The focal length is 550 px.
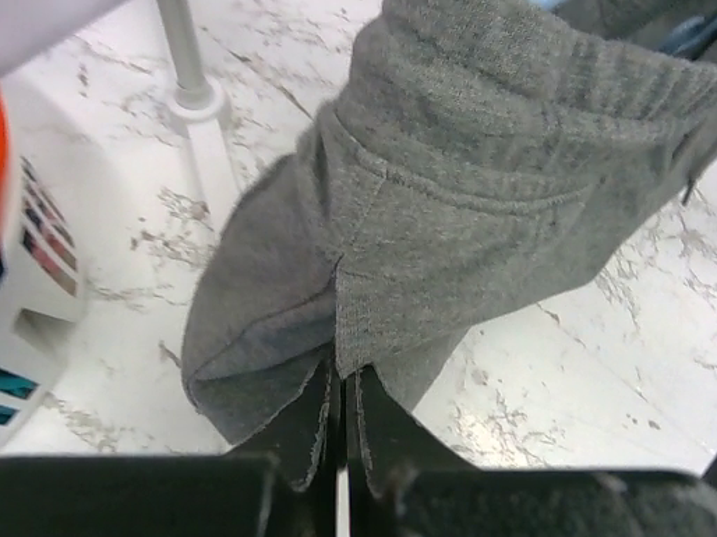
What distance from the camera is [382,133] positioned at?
0.137 m

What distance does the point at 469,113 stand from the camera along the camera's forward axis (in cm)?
13.1

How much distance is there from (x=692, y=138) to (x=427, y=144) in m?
0.097

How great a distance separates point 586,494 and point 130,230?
49.8 centimetres

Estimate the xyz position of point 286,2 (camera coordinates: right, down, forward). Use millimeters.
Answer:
(-78, -288, 600)

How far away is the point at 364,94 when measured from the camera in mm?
138

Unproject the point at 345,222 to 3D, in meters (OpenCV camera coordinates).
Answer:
(-0.003, -0.011, 0.135)

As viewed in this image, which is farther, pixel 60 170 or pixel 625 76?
pixel 60 170

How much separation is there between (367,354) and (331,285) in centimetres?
2.0

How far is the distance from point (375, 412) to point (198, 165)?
17.02 inches

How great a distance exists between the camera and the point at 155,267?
1.527 ft

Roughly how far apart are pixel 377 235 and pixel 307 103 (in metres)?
0.437

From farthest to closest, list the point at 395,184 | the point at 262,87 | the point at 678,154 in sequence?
the point at 262,87, the point at 678,154, the point at 395,184

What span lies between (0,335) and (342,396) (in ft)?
0.989

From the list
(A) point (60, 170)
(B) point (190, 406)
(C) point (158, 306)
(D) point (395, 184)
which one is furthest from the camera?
(A) point (60, 170)

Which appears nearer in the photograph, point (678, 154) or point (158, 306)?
point (678, 154)

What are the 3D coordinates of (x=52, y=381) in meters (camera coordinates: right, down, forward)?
(-0.234, 0.086, 0.407)

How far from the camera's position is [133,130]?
1.720 ft

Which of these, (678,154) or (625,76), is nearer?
(625,76)

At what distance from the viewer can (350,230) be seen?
134 mm

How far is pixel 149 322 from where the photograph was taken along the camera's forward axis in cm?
44.4

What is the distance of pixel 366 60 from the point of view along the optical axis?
136 mm

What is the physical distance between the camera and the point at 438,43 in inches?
4.98
